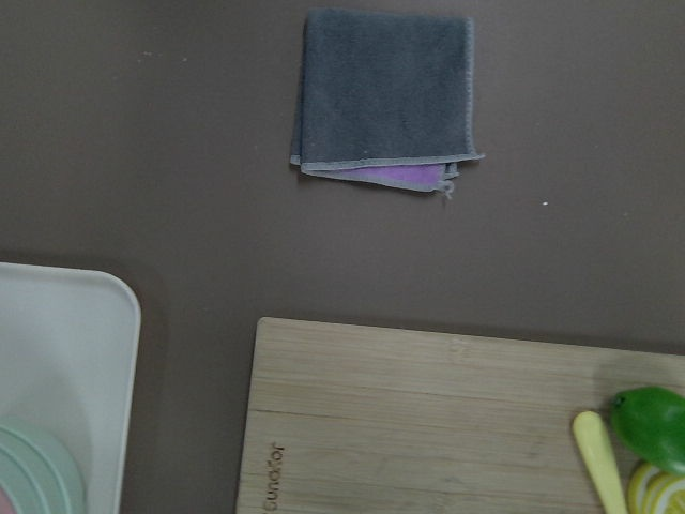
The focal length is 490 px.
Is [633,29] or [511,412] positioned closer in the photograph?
[511,412]

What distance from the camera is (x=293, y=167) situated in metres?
0.367

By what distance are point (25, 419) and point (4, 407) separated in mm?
17

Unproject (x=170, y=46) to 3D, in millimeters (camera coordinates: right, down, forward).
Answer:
(-129, -156, 369)

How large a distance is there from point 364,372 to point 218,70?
24.6 cm

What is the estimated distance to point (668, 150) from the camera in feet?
1.225

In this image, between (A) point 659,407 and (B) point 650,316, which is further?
(B) point 650,316

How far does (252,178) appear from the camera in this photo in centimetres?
36.6

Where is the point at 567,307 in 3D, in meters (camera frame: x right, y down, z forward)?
(0.166, 0.039, 0.366)

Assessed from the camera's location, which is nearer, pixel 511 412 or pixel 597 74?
pixel 511 412

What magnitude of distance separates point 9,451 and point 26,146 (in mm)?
212

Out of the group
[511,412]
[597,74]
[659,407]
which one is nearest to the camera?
[659,407]

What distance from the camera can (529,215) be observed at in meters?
0.369

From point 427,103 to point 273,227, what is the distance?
0.477 ft

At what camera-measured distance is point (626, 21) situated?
1.237ft

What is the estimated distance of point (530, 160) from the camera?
371 mm

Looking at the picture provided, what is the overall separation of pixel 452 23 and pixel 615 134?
0.149 meters

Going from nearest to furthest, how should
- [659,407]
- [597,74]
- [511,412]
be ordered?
[659,407], [511,412], [597,74]

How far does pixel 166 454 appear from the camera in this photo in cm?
35.8

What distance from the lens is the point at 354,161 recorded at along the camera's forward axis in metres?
0.360

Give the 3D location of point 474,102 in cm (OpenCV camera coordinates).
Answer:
(9.8, -11.5, 37.2)

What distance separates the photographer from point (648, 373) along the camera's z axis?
1.158 ft

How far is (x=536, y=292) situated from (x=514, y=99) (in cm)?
14.6
